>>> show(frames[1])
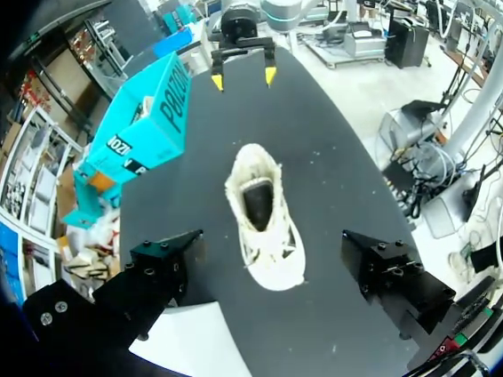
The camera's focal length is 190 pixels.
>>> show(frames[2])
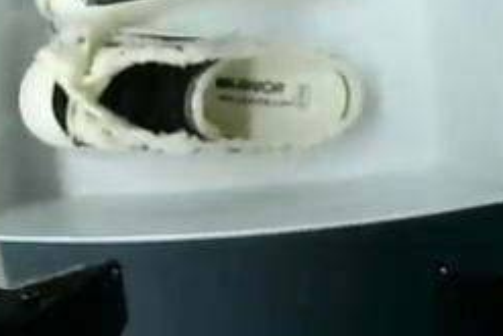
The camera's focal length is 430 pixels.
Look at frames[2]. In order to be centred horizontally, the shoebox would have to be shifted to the left.
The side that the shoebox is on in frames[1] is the left.
